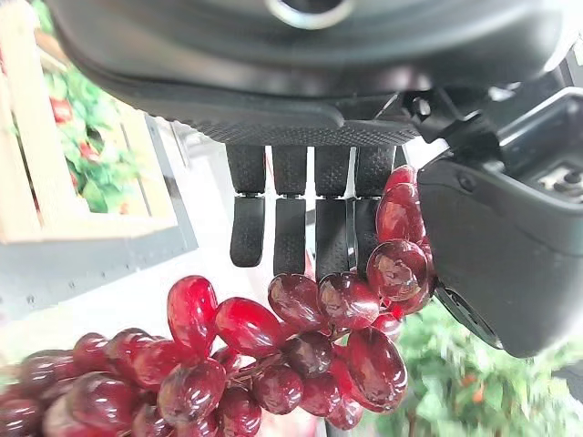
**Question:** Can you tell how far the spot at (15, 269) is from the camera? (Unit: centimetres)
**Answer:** ~42.6 cm

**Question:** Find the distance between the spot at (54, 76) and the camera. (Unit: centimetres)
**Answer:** ~53.4 cm

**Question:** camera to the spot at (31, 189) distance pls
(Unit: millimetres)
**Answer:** ~425 mm

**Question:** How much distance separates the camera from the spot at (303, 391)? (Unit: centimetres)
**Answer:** ~8.7 cm

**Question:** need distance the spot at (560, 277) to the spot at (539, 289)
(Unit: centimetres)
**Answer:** ~0.7 cm

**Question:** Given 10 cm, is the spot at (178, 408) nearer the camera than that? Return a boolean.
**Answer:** true

